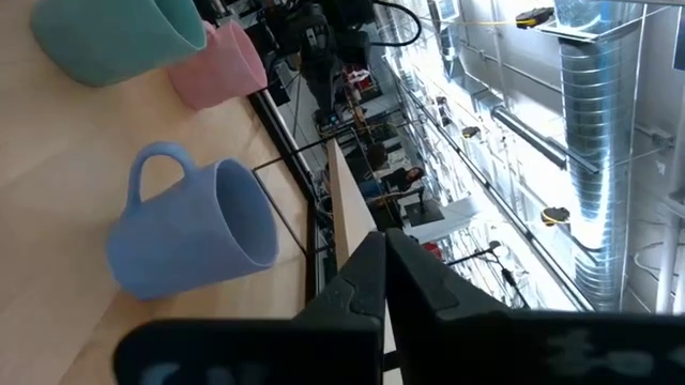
Say right or left: where is the mug at (194, 236) relative to the gripper jaws in the photo?
Answer: Left.
To put the mug at (194, 236) at the handle at (169, 149), which way in the frame must it move? Answer with up or down.
Answer: Up.
what side of the gripper is the handle at (169, 149) on, horizontally speaking, in this image?
Answer: Left.
